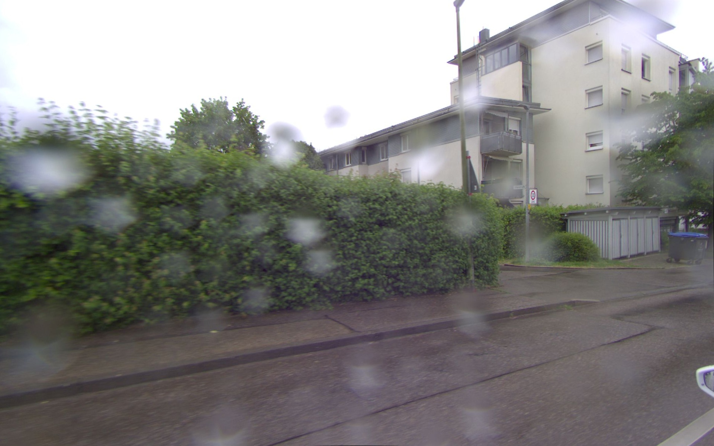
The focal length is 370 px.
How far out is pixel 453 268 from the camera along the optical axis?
25.9ft

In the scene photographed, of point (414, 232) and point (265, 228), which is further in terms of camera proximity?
point (414, 232)

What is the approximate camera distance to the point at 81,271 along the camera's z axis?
4.52 meters

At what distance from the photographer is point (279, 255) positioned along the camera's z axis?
5784 mm

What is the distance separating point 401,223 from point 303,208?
6.47 ft

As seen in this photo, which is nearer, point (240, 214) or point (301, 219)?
point (240, 214)

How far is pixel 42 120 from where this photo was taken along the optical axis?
435 cm

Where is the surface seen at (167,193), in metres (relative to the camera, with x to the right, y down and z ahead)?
(-2.60, -0.42, 4.95)

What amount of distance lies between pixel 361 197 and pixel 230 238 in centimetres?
237

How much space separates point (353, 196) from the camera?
6.51 m

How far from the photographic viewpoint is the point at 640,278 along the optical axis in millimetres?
10735

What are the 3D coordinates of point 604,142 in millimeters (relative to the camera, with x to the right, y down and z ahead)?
(15456, -5032, 23144)

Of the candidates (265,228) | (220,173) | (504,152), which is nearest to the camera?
(220,173)

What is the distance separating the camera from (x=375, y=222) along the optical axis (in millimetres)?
6642

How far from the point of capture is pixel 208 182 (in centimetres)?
516

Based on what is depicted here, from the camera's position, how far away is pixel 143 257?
15.9 ft

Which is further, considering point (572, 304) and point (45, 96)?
point (572, 304)

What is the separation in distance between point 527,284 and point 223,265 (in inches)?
291

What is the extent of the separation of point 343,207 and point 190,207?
7.85 feet

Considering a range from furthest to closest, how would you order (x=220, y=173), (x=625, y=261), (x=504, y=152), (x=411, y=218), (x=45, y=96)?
(x=504, y=152)
(x=625, y=261)
(x=411, y=218)
(x=220, y=173)
(x=45, y=96)

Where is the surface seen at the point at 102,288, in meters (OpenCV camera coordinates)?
(-3.24, 0.76, 4.61)

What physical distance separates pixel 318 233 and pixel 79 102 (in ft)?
11.9

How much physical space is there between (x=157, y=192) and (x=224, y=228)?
3.20 ft
